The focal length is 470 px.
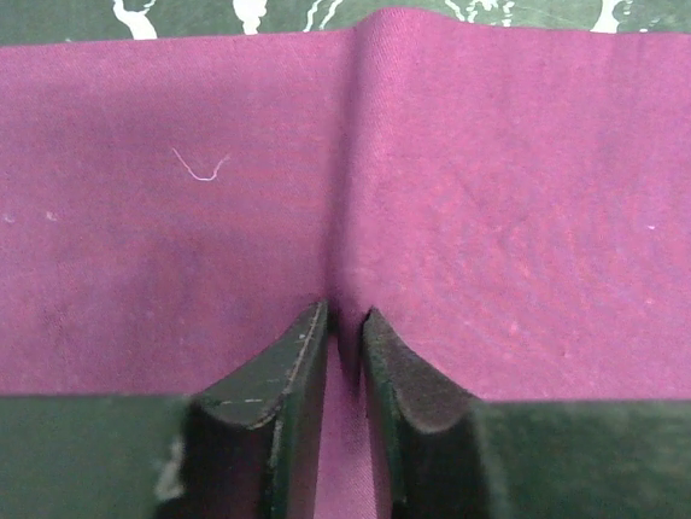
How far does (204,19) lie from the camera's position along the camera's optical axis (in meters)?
0.13

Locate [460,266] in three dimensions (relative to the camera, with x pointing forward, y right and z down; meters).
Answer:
(0.145, 0.035, 0.002)

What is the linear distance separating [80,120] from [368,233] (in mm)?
90

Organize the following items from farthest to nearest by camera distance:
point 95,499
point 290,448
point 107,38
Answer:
point 107,38 → point 290,448 → point 95,499

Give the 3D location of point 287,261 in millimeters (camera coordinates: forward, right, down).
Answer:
(143, -17, 1)

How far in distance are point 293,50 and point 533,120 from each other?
7.4 centimetres

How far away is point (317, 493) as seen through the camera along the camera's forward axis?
147 mm

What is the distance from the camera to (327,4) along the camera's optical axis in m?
0.13

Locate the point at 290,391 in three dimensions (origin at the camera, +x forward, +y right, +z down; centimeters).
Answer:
(8.1, -0.9, 2.3)

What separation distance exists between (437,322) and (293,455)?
8.7cm

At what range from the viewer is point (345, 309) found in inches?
5.64

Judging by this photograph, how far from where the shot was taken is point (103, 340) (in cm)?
14.4

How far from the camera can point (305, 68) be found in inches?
5.37

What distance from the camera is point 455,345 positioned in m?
0.15

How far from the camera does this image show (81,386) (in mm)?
145

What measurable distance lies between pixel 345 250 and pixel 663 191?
100 millimetres

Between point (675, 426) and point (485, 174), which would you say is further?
point (485, 174)

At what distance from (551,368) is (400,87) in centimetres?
10.0

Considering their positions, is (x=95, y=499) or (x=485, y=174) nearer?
(x=95, y=499)

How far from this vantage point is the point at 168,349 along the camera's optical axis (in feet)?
0.48

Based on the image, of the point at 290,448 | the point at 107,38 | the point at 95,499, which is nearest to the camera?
the point at 95,499

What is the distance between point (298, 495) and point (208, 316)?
0.08 m

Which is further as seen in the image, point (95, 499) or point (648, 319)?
point (648, 319)
